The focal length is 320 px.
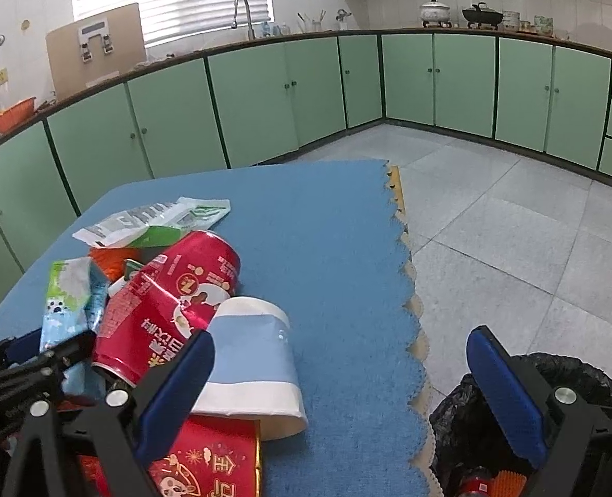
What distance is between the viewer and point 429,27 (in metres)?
1.69

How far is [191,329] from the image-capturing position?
21.1cm

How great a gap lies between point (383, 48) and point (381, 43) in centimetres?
4.5

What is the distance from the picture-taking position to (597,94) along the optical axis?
101.4 centimetres

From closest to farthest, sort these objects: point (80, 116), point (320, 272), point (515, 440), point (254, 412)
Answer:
point (515, 440)
point (254, 412)
point (320, 272)
point (80, 116)

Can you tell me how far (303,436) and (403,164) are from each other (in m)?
1.73

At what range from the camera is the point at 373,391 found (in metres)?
0.17

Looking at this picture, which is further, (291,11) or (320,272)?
(291,11)

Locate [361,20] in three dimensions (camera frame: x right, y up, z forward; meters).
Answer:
(0.464, 2.138, 2.405)

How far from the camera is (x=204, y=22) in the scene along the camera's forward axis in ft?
5.56

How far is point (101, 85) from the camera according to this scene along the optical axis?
1118 mm

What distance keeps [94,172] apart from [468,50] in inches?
87.44

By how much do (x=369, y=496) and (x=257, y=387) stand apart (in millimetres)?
80

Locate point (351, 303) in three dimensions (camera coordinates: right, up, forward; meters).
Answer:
(0.033, -0.041, 0.230)

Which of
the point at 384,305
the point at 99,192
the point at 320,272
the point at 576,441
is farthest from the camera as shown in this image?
the point at 99,192

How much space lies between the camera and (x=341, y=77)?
193.9 centimetres

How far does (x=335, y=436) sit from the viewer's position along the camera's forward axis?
153 mm

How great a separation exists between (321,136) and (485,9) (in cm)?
146.8

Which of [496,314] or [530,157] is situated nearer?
[496,314]

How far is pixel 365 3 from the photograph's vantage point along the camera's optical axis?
2.34 metres

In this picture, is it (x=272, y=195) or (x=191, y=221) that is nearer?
(x=191, y=221)

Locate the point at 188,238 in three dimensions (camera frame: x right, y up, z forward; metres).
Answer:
(-0.098, 0.007, 0.254)

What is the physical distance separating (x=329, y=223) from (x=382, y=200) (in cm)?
6.6
